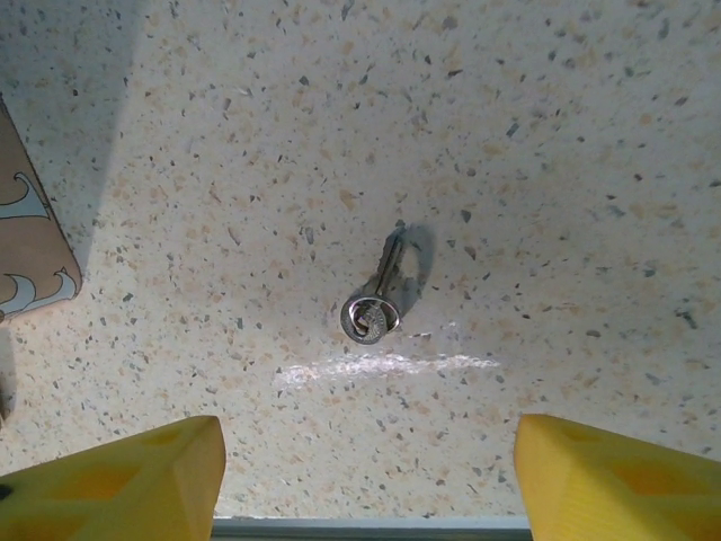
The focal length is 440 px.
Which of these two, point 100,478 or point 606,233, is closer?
point 100,478

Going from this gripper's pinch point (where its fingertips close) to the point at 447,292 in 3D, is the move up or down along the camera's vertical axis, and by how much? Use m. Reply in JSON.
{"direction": "up", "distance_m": 0.030}

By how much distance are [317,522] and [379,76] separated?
0.503 ft

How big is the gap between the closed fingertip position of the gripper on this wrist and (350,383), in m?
0.050

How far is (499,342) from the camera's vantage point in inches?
4.88

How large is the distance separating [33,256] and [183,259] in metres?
0.053

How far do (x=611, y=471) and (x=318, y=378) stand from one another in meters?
0.094

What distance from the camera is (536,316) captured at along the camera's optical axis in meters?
0.119

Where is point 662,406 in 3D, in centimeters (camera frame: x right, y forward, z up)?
(7.9, 11.5, -3.5)

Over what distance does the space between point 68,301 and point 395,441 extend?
139 mm

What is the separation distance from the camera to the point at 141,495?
63 millimetres

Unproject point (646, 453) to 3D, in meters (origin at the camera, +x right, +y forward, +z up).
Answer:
(0.047, 0.072, -0.029)

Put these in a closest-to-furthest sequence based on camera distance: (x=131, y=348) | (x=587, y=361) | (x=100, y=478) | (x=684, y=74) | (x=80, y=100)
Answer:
(x=100, y=478) < (x=684, y=74) < (x=587, y=361) < (x=80, y=100) < (x=131, y=348)

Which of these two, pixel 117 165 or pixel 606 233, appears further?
pixel 117 165

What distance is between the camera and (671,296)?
0.108 metres

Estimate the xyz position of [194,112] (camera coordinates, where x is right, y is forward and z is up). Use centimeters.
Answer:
(-5.2, 13.6, 5.0)

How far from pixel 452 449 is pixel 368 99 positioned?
106 millimetres

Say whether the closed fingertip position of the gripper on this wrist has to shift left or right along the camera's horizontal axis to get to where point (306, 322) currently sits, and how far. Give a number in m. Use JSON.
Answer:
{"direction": "left", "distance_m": 0.019}

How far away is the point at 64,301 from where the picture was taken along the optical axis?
0.174 metres

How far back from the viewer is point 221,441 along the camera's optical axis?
94mm

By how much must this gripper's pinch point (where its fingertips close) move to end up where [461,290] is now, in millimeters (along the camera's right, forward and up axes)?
(26, 31, 30)

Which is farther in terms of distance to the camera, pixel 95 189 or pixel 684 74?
pixel 95 189

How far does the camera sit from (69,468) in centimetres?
7.0

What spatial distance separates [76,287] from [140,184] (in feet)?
0.170

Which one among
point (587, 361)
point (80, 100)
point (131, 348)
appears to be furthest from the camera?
point (131, 348)

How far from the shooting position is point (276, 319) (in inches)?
5.71

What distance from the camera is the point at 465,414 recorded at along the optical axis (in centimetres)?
13.3
